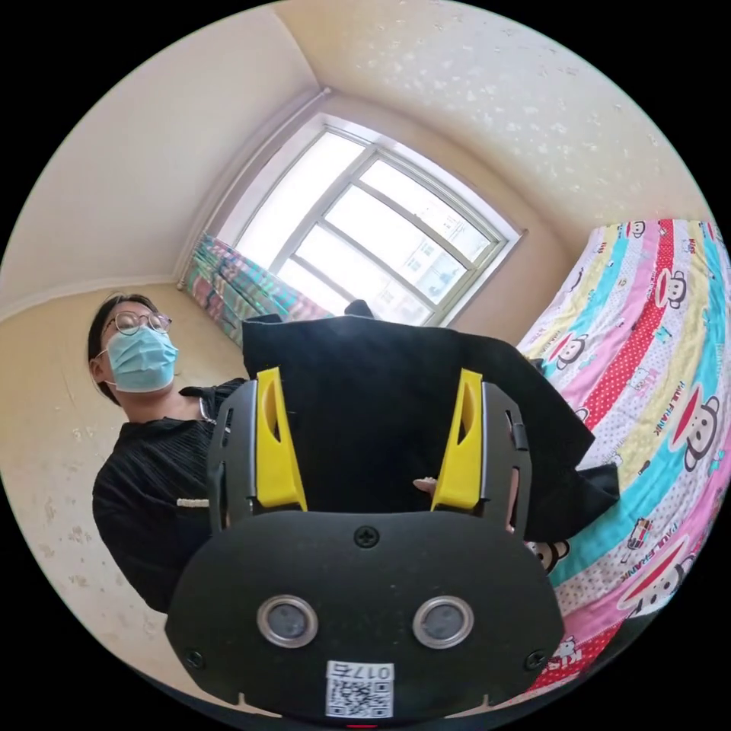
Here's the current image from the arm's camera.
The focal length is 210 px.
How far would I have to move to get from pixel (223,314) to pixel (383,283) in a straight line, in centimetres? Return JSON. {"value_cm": 181}
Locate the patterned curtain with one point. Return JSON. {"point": [244, 285]}
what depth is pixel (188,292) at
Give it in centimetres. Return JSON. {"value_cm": 205}
